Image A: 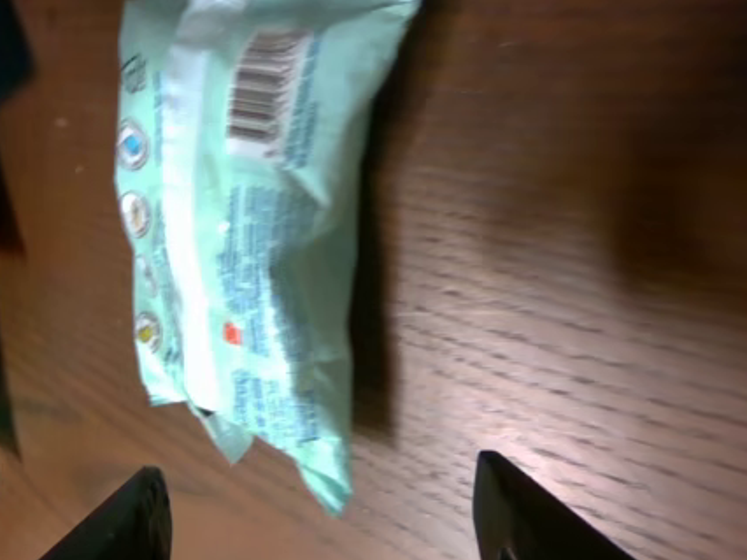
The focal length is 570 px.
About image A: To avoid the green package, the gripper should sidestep right.
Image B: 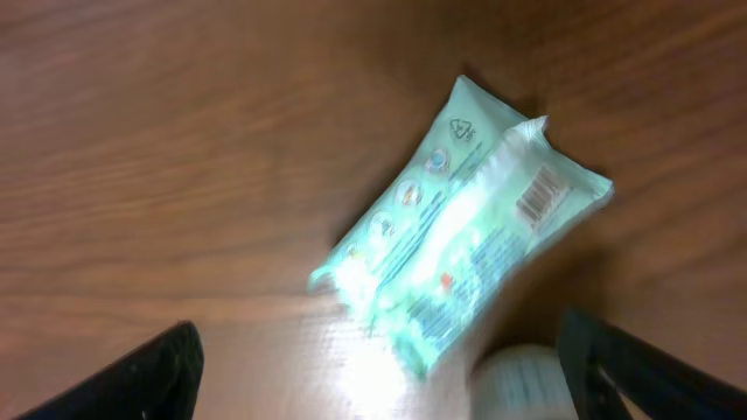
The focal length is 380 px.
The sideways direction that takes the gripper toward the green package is right.
